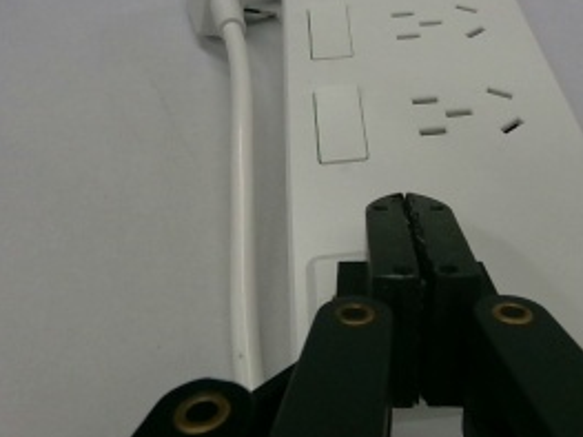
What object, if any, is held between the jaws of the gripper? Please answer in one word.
Nothing
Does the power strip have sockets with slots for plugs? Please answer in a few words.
Yes, it does.
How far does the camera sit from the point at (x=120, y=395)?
13 cm
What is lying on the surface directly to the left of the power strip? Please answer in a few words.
A white cable
